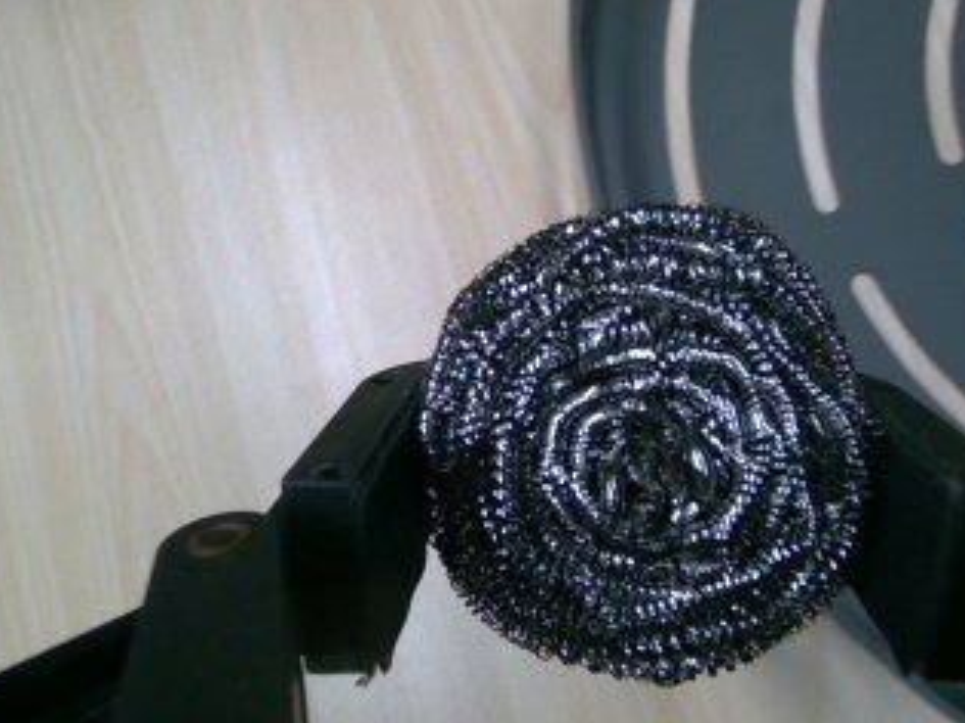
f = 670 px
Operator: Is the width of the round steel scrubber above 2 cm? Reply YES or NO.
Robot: YES
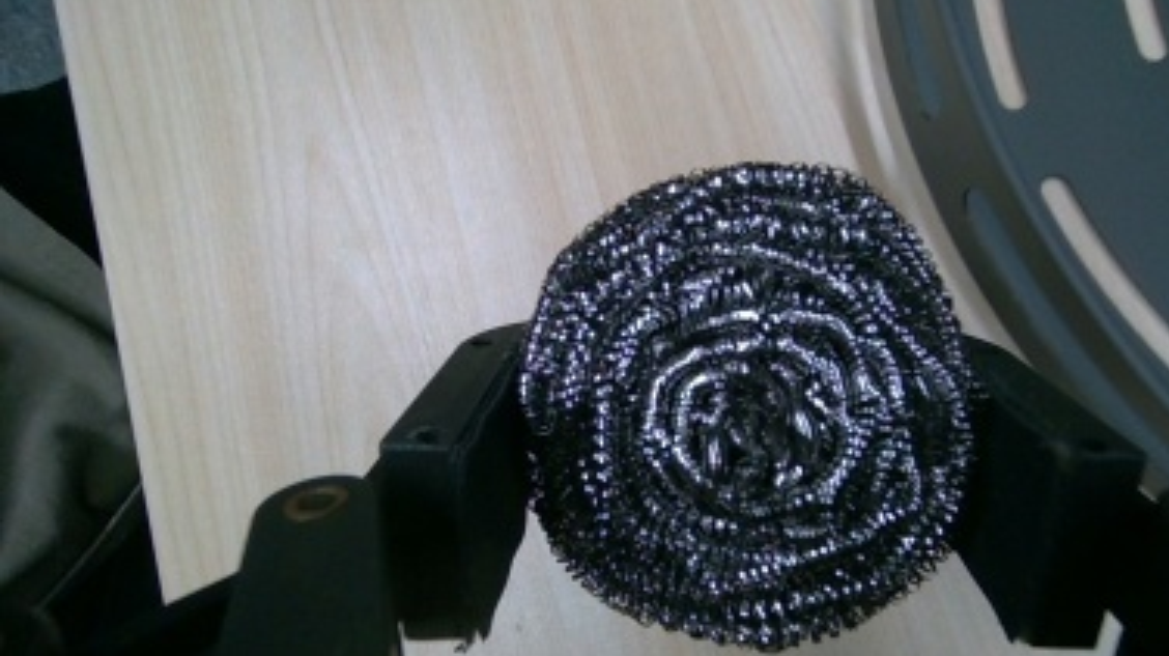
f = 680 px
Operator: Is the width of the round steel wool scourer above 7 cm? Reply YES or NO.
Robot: NO
